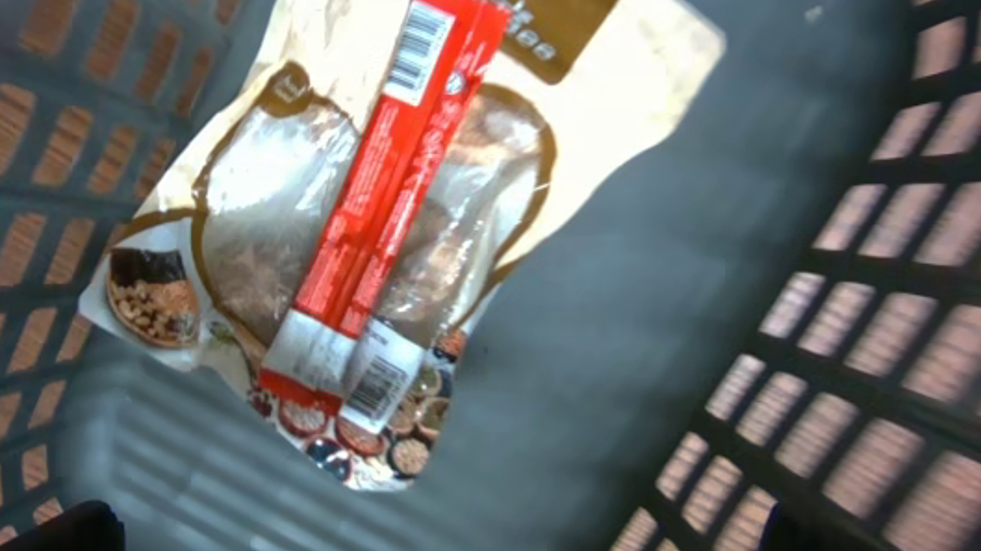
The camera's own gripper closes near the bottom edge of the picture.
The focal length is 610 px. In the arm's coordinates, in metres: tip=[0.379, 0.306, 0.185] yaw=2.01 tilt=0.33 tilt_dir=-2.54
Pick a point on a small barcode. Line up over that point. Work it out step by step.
Small barcode: pixel (381, 384)
Spot straight below the gripper: (446, 361)
Offset right in the image ≈ -0.024 m
Offset up in the image ≈ -0.009 m
Image right, in the arm's axes = (cos(yaw), sin(yaw)) = (cos(2.01), sin(2.01)) = (-0.425, 0.905)
Image up, in the arm's axes = (-sin(yaw), cos(yaw)) = (-0.905, -0.425)
Move = offset right × image right + offset up × image up = -0.024 × (-0.425, 0.905) + (-0.009) × (-0.905, -0.425) = (0.018, -0.018) m
Target = tip + move = (0.379, 0.306) + (0.018, -0.018) = (0.397, 0.288) m
Distance to move = √(0.018² + (-0.018)²) = 0.025 m
Lined up before moving (within 0.02 m)? 0.025 ≥ 0.02, so no
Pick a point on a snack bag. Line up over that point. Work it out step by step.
Snack bag: pixel (603, 62)
Spot straight below the gripper: (446, 361)
Offset right in the image ≈ 0.055 m
Offset up in the image ≈ 0.110 m
Image right, in the arm's axes = (cos(yaw), sin(yaw)) = (cos(2.01), sin(2.01)) = (-0.425, 0.905)
Image up, in the arm's axes = (-sin(yaw), cos(yaw)) = (-0.905, -0.425)
Move = offset right × image right + offset up × image up = 0.055 × (-0.425, 0.905) + 0.110 × (-0.905, -0.425) = (-0.123, 0.003) m
Target = tip + move = (0.379, 0.306) + (-0.123, 0.003) = (0.256, 0.309) m
Distance to move = √((-0.123)² + 0.003²) = 0.123 m
Lined up before moving (within 0.02 m)? 0.123 ≥ 0.02, so no
